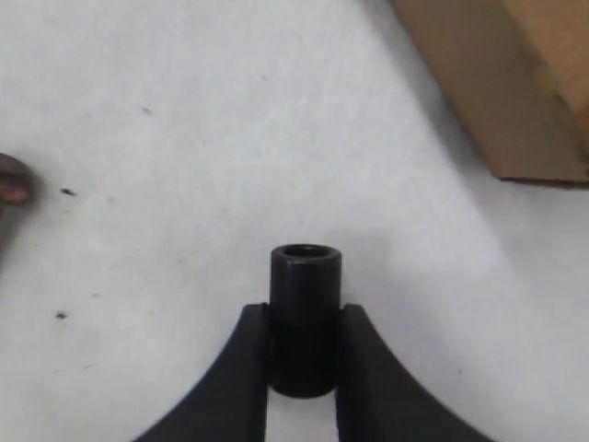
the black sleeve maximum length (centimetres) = 3.7
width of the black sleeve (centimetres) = 1.6
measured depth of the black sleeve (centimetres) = 10.5
